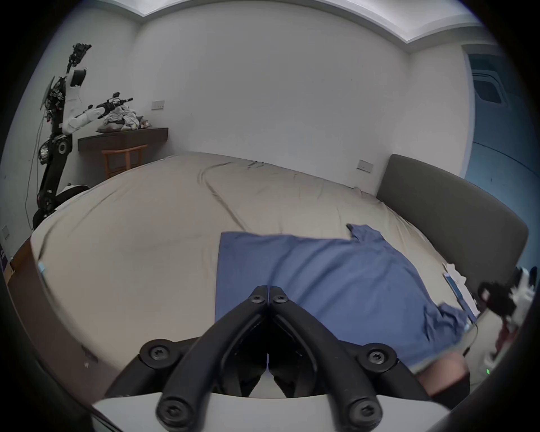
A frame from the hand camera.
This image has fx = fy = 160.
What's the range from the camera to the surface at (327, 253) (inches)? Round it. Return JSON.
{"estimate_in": 18}
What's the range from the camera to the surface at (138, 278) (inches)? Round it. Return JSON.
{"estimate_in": 9}
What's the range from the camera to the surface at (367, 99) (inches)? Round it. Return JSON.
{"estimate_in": 41}
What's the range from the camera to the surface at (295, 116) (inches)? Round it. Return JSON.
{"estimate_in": 47}
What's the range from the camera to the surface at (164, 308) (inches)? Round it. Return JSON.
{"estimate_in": 8}
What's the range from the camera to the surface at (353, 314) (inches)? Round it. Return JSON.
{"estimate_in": 11}
